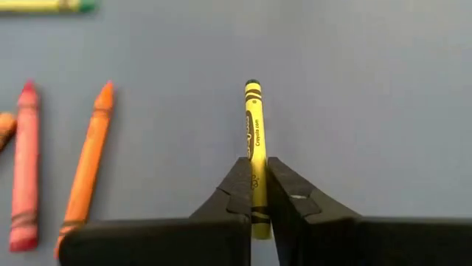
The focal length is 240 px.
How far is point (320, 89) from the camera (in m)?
0.166
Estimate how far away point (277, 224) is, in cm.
8.4
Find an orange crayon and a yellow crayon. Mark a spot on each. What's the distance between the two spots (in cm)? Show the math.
Orange crayon: at (87, 167), depth ≈ 11.8 cm
Yellow crayon: at (254, 117), depth ≈ 11.7 cm
Difference across the image ≈ 8.6 cm
Depth difference = 11.8 − 11.7 = 0.1 cm
Distance = √(difference across the image² + depth difference²) = √(8.6² + 0.1²) = 8.6 cm
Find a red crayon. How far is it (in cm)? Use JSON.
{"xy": [23, 233], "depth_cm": 10.0}
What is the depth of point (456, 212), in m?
0.133
